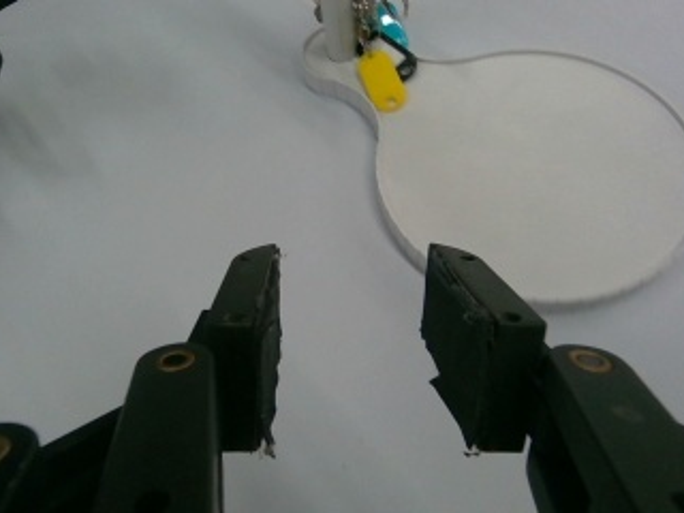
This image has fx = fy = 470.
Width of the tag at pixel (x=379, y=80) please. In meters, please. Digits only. 0.023
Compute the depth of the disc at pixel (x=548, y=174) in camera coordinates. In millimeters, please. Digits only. 256
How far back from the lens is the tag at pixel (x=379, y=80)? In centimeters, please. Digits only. 29.3
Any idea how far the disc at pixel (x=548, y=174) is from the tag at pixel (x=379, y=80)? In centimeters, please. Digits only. 11.6
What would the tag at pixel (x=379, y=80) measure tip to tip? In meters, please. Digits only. 0.041
